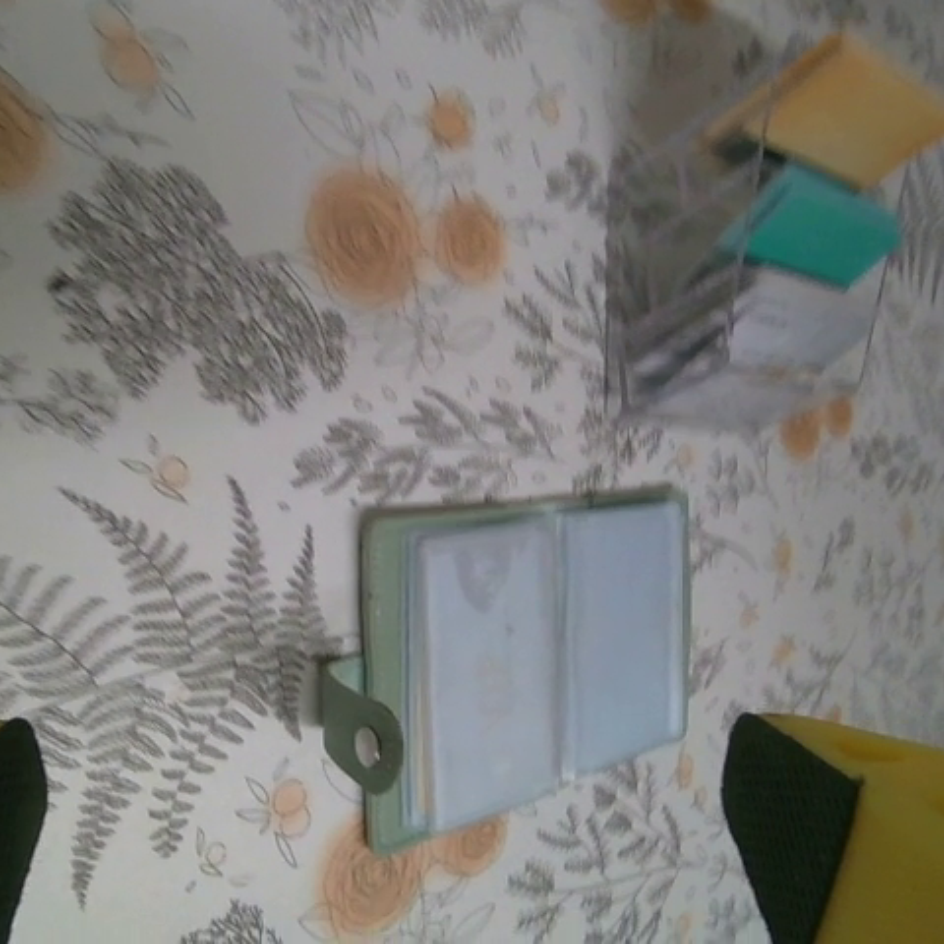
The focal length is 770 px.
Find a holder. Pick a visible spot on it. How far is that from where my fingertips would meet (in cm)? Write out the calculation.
Where the fingertips would meet: pixel (383, 753), depth ≈ 9.4 cm
Holder: pixel (530, 671), depth ≈ 26.7 cm
Forward = object depth − fingertip depth = 26.7 − 9.4 = 17.3 cm
Right of the fingertips ≈ 5.4 cm
Down from the fingertips ≈ 3.5 cm
Total distance = √(forward² + right² + down²) = √(17.3² + 5.4² + 3.5²) = 18.5 cm
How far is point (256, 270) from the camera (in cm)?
21.0
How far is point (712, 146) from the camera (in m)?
0.263
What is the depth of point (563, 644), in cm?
27.5
